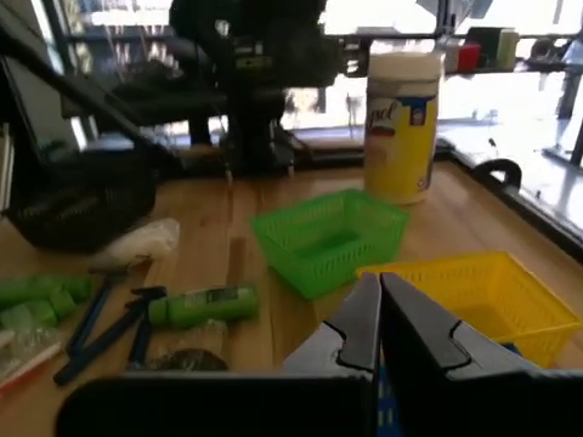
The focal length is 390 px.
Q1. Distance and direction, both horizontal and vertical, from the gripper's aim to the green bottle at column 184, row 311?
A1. The offset is 15.8 cm to the left and 14.7 cm down.

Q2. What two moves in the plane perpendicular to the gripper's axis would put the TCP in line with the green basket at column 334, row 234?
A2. Aligning the claw with the green basket at column 334, row 234 in the gripper's own frame takes 2.7 cm to the left and 14.3 cm down.

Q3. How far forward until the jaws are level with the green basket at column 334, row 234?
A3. Approx. 37.6 cm.

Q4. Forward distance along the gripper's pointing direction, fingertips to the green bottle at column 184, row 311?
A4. Around 20.7 cm to go.

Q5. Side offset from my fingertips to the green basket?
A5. About 2.7 cm to the left, I think.

